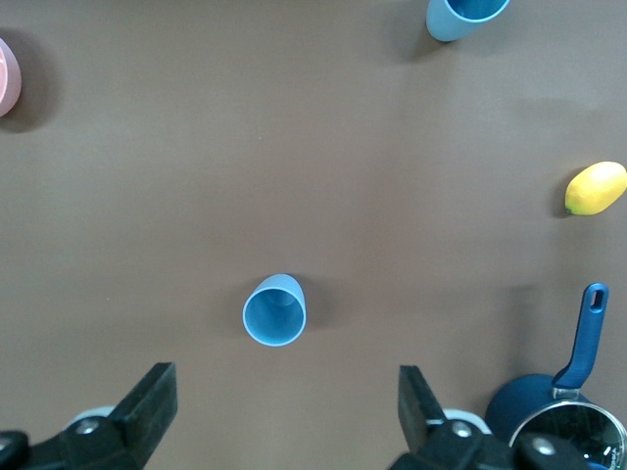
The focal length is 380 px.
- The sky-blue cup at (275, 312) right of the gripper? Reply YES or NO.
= NO.
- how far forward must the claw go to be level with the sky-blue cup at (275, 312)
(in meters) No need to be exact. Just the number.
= 0.37
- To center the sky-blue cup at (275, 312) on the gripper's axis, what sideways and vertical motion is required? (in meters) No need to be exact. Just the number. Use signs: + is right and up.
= -0.04, -0.09
